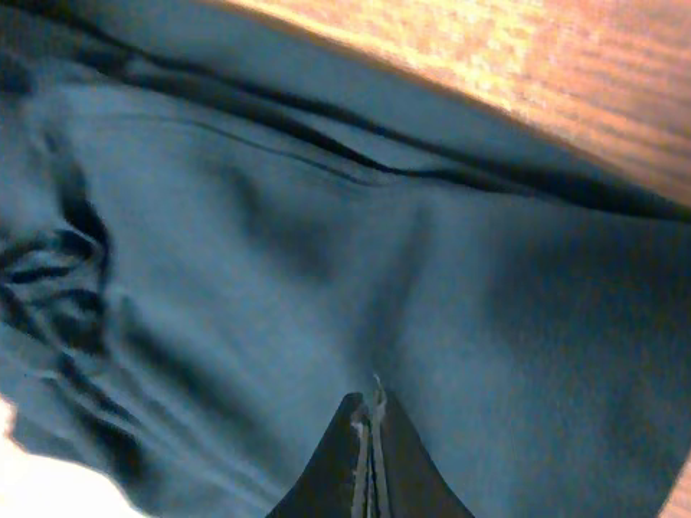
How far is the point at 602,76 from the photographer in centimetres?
14.5

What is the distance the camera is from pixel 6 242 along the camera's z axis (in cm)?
22.0

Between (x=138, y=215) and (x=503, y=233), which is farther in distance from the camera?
(x=138, y=215)

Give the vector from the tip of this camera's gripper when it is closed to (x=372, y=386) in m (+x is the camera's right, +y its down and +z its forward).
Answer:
(0.005, 0.011, 0.072)

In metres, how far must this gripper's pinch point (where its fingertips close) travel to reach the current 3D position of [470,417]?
0.074

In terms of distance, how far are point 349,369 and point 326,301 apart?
0.026 m

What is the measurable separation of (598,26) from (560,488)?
15.0cm

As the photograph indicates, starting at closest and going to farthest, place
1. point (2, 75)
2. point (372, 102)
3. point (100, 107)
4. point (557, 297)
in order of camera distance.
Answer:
1. point (557, 297)
2. point (372, 102)
3. point (100, 107)
4. point (2, 75)

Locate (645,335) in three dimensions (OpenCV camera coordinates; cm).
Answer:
(9.3, 2.4, 13.9)

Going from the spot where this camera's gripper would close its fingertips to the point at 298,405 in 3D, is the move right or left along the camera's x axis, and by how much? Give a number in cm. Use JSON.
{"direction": "left", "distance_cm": 2.2}

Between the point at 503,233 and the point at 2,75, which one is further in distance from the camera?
the point at 2,75

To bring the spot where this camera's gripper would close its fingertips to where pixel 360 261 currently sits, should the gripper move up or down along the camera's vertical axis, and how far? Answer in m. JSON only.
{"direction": "up", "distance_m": 0.034}

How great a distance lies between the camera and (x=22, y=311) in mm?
211

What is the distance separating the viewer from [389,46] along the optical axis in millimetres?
169

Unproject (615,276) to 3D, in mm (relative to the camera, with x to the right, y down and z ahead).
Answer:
(85, 6, 142)

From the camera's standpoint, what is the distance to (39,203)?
0.208 meters

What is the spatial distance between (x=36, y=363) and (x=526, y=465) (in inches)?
7.84

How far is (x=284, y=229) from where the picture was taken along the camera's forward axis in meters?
0.176

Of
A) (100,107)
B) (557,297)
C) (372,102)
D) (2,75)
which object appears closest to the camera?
(557,297)

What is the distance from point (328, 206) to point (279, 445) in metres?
0.093

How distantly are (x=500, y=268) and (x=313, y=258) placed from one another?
0.217 ft

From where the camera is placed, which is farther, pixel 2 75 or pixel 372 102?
pixel 2 75

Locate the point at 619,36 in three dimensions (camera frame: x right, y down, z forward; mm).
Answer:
(87, -71, 143)

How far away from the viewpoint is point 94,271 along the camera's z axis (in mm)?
204

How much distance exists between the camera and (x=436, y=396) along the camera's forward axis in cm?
16.0

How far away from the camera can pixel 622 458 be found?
14.2 centimetres

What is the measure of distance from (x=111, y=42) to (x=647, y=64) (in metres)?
0.210
